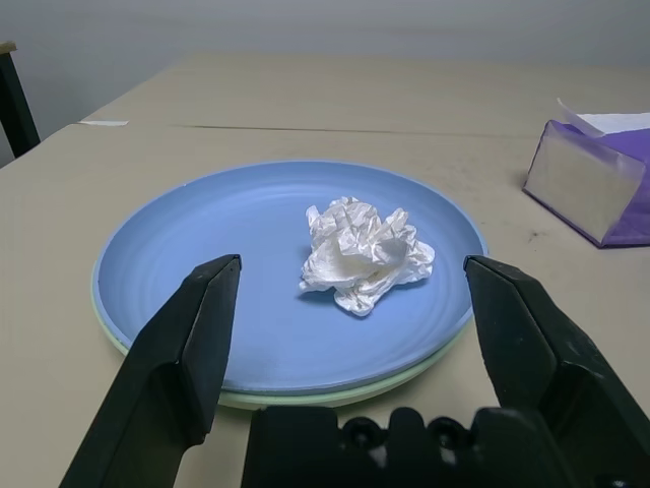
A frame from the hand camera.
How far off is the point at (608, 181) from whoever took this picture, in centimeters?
roughly 26.0 centimeters
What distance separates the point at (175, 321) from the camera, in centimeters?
roughly 8.6 centimeters
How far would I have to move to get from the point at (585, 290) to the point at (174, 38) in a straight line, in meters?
roughly 1.178 meters
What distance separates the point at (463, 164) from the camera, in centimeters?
roughly 38.9 centimeters
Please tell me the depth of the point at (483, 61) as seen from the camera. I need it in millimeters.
roughly 968 millimeters
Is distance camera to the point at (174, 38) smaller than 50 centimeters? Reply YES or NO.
NO
